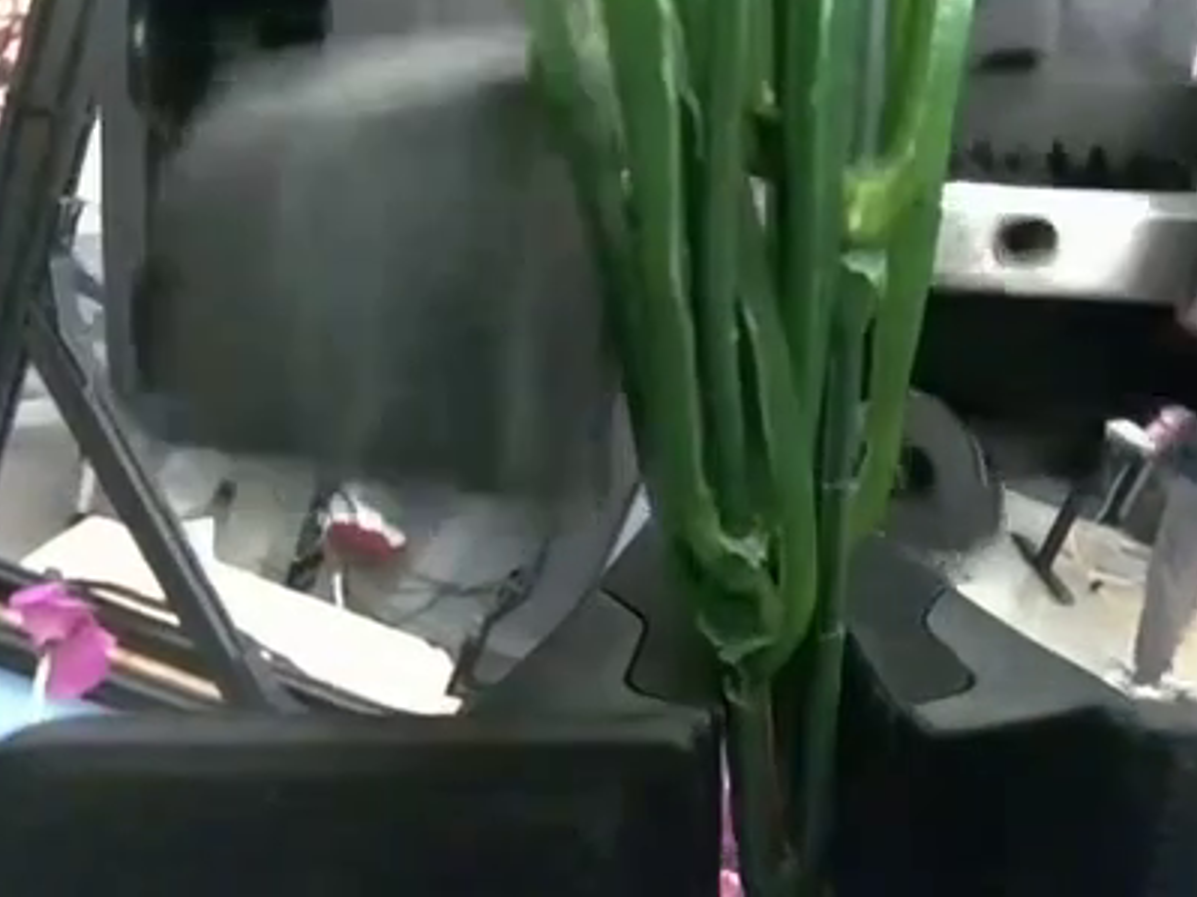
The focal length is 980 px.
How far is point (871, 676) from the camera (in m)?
0.064
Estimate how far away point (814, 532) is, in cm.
8.2
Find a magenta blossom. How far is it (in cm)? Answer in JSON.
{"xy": [64, 631], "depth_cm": 24.9}
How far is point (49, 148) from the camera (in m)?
0.541
